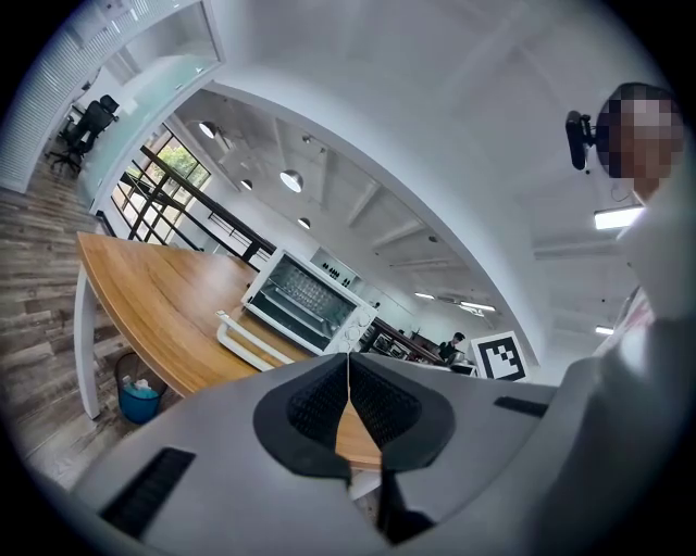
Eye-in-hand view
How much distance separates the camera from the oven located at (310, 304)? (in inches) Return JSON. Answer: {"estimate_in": 30.0}
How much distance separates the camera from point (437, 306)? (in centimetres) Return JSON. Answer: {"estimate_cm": 634.1}
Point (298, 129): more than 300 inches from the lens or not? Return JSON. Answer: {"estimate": false}
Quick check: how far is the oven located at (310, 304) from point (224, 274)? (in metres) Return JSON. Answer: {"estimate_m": 0.426}
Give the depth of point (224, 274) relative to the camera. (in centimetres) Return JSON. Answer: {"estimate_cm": 64.9}
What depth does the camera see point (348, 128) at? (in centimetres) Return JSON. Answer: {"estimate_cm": 129.0}
